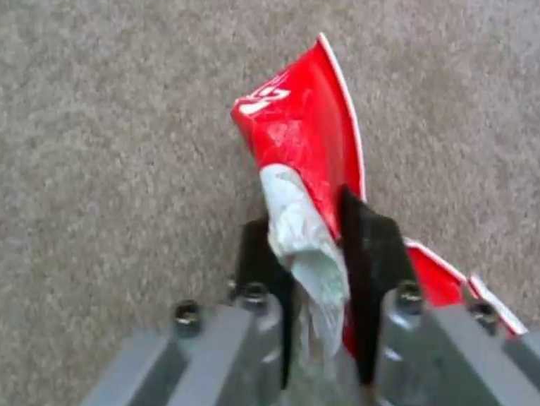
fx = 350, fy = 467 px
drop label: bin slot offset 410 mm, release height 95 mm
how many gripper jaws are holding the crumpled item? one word Two
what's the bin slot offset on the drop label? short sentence The bin slot offset is 410 mm.
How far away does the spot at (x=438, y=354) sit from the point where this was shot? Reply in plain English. 7.2 cm, roughly.
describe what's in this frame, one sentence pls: A two-jaw gripper with dark fingertips holds a crumpled red and white item over a grey-brown carpet-like floor, with more red and white material at the lower right.
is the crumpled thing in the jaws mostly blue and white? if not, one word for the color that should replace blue Red
